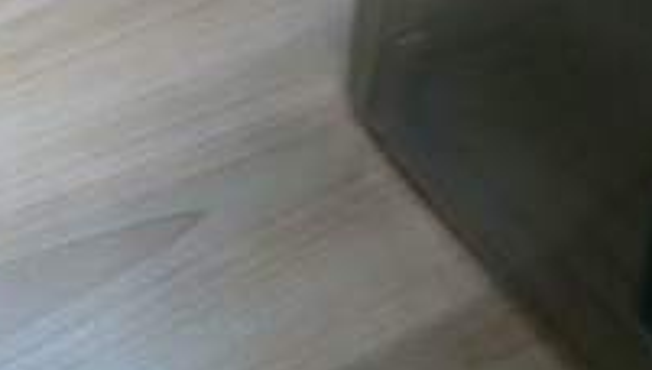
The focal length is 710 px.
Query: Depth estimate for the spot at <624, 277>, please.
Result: About 13.7 cm.
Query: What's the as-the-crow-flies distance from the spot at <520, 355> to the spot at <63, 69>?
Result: About 12.6 cm.
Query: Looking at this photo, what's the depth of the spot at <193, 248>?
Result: About 15.3 cm.
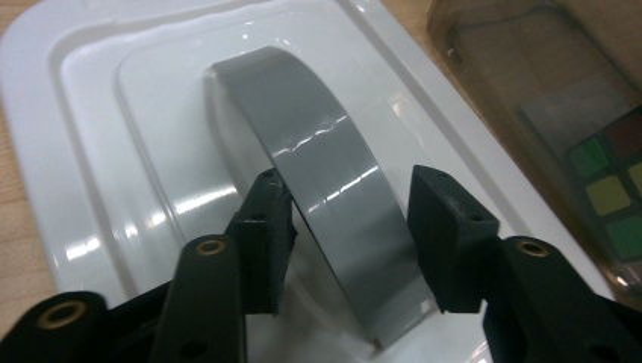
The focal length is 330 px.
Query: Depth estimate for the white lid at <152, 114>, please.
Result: About 13.6 cm.
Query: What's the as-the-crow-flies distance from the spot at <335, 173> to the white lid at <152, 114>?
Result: About 9.0 cm.
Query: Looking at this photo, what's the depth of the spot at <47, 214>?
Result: About 11.3 cm.
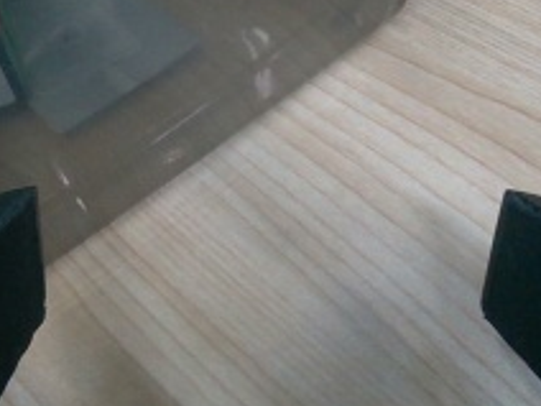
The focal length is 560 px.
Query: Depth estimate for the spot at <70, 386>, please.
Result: About 11.1 cm.
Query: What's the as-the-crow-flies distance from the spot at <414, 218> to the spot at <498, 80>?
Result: About 5.4 cm.
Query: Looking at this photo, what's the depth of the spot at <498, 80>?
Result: About 16.2 cm.
